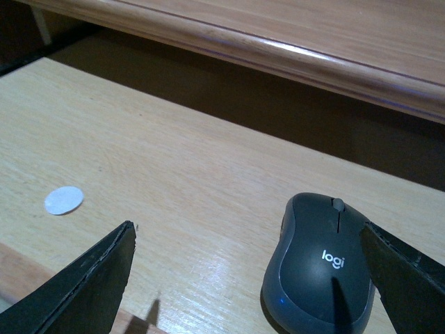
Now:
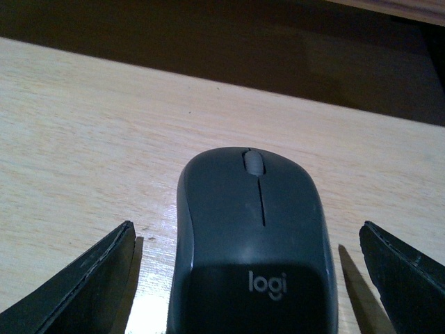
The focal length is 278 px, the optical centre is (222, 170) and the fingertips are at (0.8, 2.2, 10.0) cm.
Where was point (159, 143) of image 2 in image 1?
[285, 186]
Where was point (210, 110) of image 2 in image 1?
[317, 171]
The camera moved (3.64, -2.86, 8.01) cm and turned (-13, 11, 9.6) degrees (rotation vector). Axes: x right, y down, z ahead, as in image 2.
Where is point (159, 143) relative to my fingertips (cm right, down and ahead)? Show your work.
In image 1: (285, 186)
Lens distortion: small
Without the rotation = (285, 186) rotated by (13, -11, -9.6) degrees = (228, 117)
Shift in x = 228 - 159 = 69 px
Pixels from centre = 228 - 222 = 6 px
Depth = (focal length * move right - pixels from centre * move ahead) / shift = (278 * 3.64 - 6 * 8.01) / 69 = (1011.92 - 48.06) / 69 = 963.86 / 69 = 14.0 cm
Right of the camera = (x - centre x) * depth / focal length = (159 - 222) * 14.0 / 278 = -3.2 cm
Down from the camera = (y - centre y) * depth / focal length = (143 - 170) * 14.0 / 278 = -1.4 cm
From the fingertips = (right, down, depth) - fingertips = (-3.2, -1.4, 14.0) - (0.8, 2.2, 10.0) = (-4.0, -3.6, 4.0) cm
Would the fingertips close on that exact spot? no
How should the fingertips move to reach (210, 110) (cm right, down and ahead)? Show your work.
In image 1: (317, 171)
Lens distortion: small
Without the rotation = (317, 171) rotated by (13, -11, -9.6) degrees = (256, 97)
Shift in x = 256 - 210 = 46 px
Pixels from centre = 256 - 222 = 34 px
Depth = (focal length * move right - pixels from centre * move ahead) / shift = (278 * 3.64 - 34 * 8.01) / 46 = (1011.92 - 272.34) / 46 = 739.58 / 46 = 16.1 cm
Right of the camera = (x - centre x) * depth / focal length = (210 - 222) * 16.1 / 278 = -0.7 cm
Down from the camera = (y - centre y) * depth / focal length = (110 - 170) * 16.1 / 278 = -3.5 cm
From the fingertips = (right, down, depth) - fingertips = (-0.7, -3.5, 16.1) - (0.8, 2.2, 10.0) = (-1.5, -5.7, 6.1) cm
Would the fingertips close on that exact spot? no
